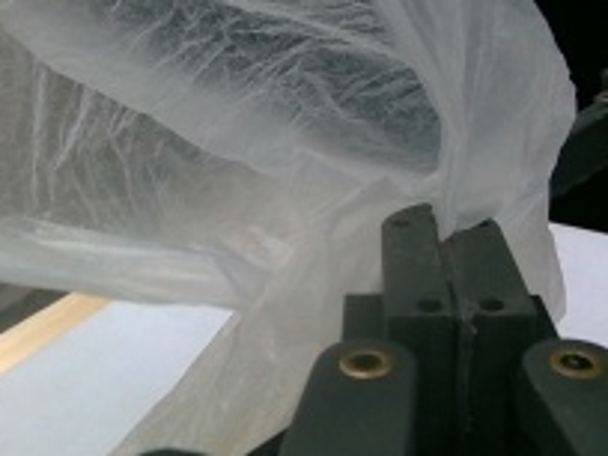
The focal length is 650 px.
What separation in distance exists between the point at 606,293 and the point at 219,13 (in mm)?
426

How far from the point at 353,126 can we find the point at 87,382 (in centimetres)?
36.8

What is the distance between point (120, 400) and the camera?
434mm

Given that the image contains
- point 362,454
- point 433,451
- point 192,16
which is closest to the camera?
point 362,454

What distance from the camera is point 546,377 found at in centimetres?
6.8

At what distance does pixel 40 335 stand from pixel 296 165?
415mm

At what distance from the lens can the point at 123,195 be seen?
0.571 feet

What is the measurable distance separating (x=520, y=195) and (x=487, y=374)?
72 mm

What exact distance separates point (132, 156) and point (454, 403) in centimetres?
11.7

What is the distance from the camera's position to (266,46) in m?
0.146

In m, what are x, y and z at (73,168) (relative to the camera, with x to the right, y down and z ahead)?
(-0.058, -0.015, 0.172)

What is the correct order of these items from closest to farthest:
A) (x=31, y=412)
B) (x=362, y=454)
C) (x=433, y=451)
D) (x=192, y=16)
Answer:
(x=362, y=454) → (x=433, y=451) → (x=192, y=16) → (x=31, y=412)

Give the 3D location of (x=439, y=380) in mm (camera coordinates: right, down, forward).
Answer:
(17, 19, 80)

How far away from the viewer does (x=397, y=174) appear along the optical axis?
13.8cm

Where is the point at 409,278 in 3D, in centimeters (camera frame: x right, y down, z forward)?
(1.5, 0.7, 9.0)

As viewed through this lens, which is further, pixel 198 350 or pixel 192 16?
pixel 198 350

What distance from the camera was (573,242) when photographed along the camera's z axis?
1.785 feet

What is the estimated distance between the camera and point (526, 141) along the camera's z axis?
14.1 centimetres

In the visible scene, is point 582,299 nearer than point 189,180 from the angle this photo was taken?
No

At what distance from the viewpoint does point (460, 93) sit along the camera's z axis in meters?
0.129

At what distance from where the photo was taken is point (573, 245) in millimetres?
538

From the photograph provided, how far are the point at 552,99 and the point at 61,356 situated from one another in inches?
16.64

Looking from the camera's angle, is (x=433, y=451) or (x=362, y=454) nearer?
(x=362, y=454)
